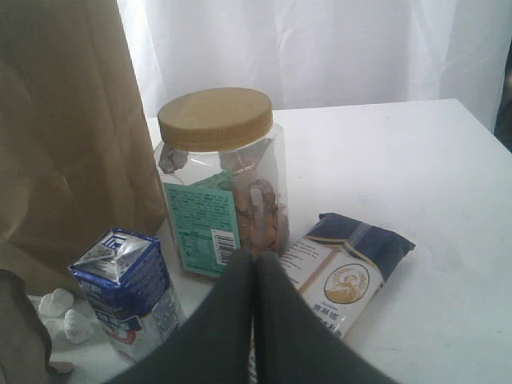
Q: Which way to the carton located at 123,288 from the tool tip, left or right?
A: Left
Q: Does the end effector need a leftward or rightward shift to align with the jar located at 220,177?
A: Left
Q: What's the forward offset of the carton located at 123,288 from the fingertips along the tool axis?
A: 113 mm
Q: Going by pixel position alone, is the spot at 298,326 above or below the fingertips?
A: Below
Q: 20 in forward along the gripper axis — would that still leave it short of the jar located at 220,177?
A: Nope
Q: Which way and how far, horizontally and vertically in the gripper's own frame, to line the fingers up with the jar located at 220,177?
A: Left by 25 mm and down by 42 mm
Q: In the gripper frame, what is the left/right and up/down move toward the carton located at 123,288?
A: Left by 83 mm and down by 85 mm
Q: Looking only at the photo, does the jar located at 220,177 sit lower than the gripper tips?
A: Nope
